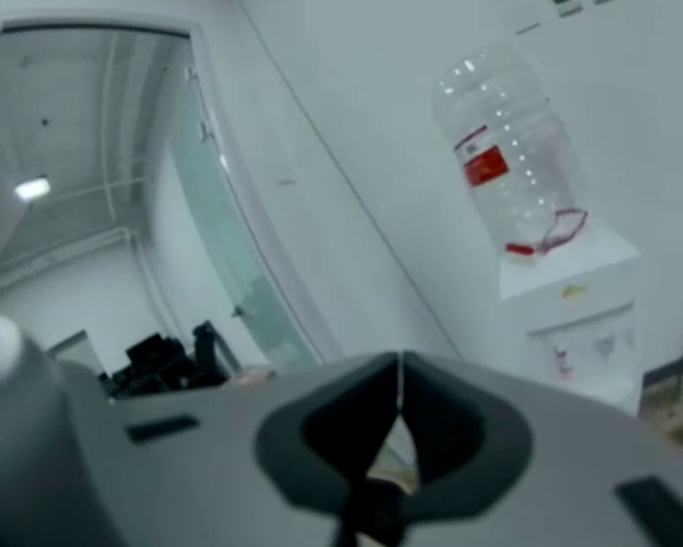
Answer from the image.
Q1. Quick one: depth of the surface at 532,67?
A1. 12.3 inches

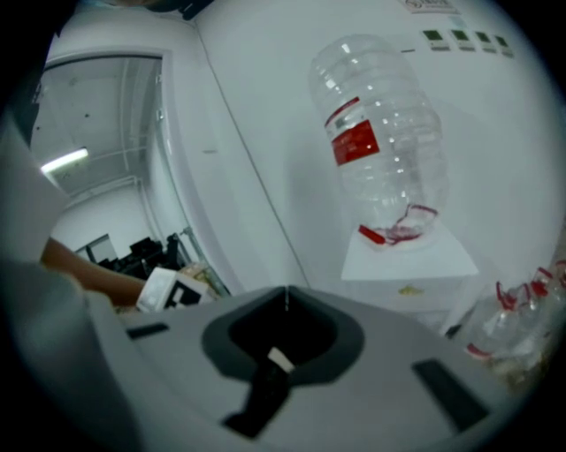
Q2. Quick one: depth of the surface at 310,231?
A2. 23.4 inches

